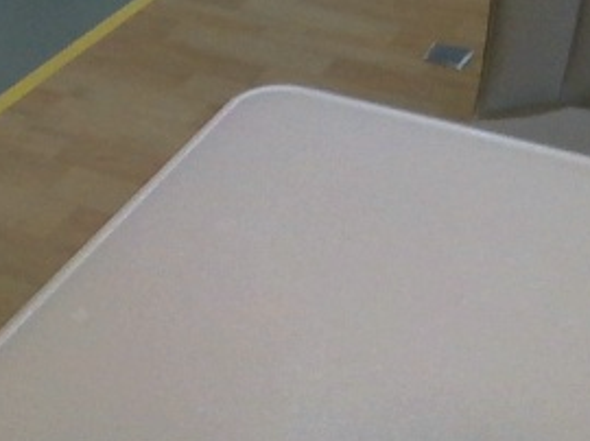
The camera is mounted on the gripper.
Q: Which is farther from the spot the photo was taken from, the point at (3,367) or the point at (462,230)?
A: the point at (462,230)
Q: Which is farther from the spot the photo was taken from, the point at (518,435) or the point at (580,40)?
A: the point at (580,40)
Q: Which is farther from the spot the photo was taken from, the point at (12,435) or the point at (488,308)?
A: the point at (488,308)
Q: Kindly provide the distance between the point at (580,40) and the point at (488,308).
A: about 33.0 inches
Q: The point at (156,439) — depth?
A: about 18.2 inches
